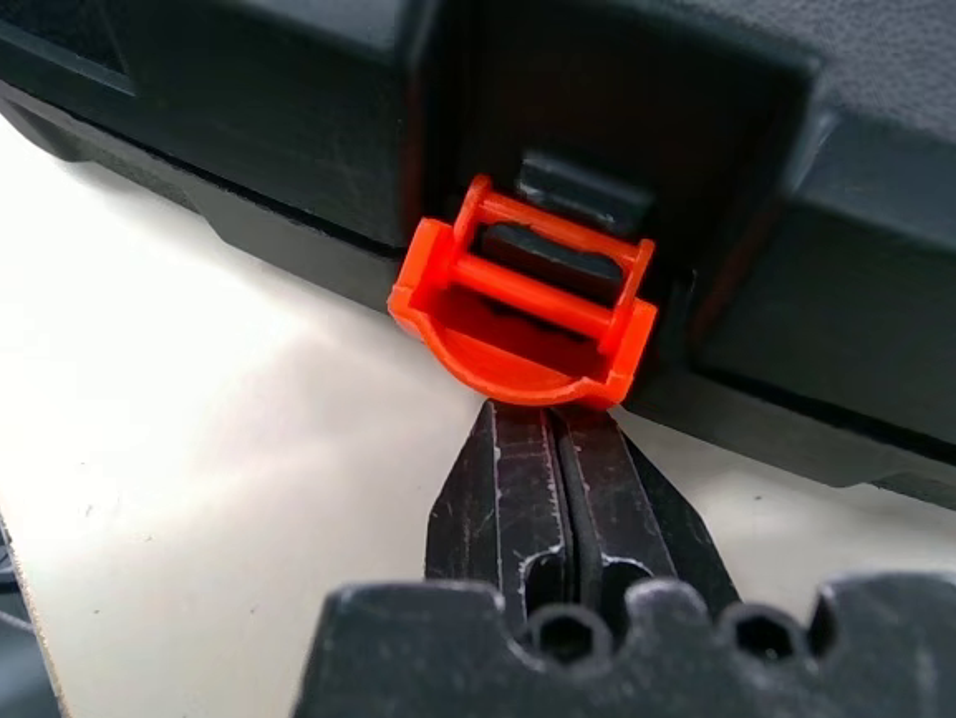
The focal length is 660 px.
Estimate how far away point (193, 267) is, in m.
0.119
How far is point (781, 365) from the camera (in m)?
0.073
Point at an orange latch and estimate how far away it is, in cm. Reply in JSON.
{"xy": [527, 299], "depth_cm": 7.2}
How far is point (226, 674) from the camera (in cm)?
9.6
